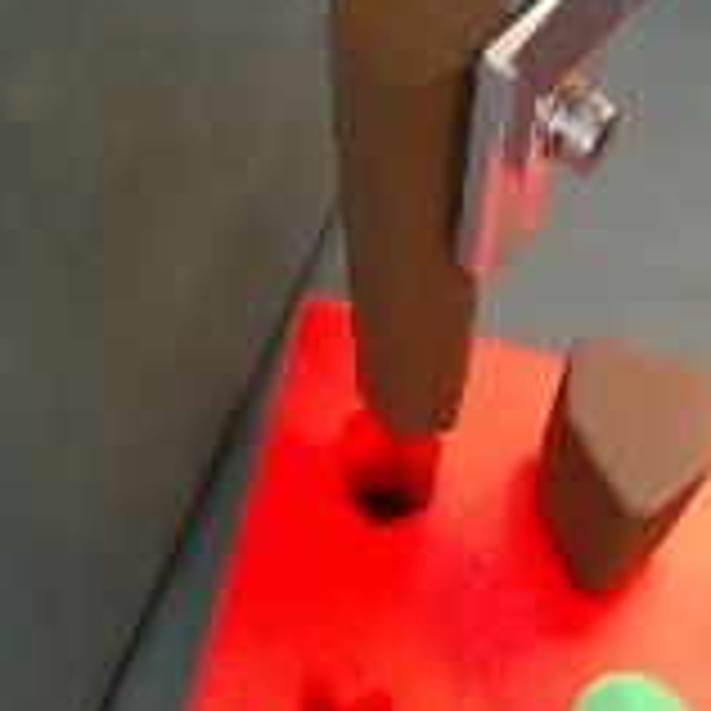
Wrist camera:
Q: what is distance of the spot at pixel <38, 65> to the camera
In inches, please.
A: 9.6 inches
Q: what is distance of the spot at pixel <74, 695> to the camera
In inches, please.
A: 9.3 inches
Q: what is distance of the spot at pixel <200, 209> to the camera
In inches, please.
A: 11.3 inches
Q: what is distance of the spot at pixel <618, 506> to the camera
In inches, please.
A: 6.9 inches
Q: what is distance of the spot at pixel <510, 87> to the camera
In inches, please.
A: 4.1 inches
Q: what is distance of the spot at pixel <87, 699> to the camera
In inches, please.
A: 9.4 inches
